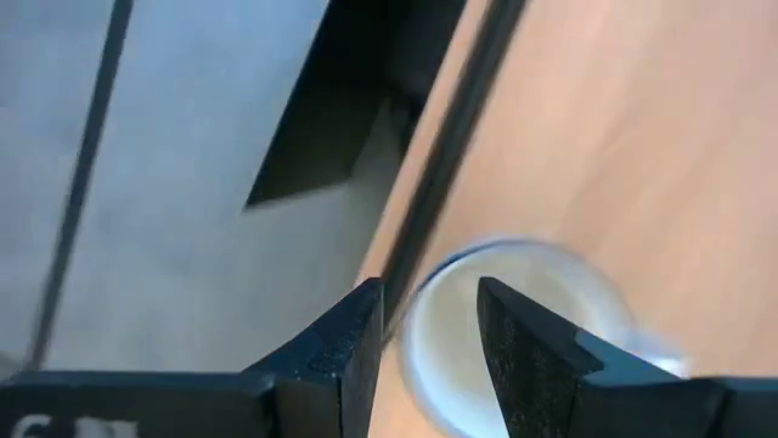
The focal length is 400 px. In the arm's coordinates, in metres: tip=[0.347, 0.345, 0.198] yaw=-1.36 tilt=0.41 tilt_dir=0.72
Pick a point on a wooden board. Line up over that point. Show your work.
Wooden board: at (623, 157)
Going straight down, the gripper lands at: (458, 253)
Offset right in the image ≈ 0.101 m
Offset up in the image ≈ 0.059 m
Image right, in the arm's axes = (cos(yaw), sin(yaw)) = (cos(-1.36), sin(-1.36)) = (0.209, -0.978)
Image up, in the arm's axes = (-sin(yaw), cos(yaw)) = (0.978, 0.209)
Move = offset right × image right + offset up × image up = 0.101 × (0.209, -0.978) + 0.059 × (0.978, 0.209) = (0.079, -0.086) m
New position = tip + move = (0.347, 0.345) + (0.079, -0.086) = (0.426, 0.259) m
Length of the move = √(0.079² + (-0.086)²) = 0.117 m
Lined up before moving (within 0.02 m)? 0.117 ≥ 0.02, so no
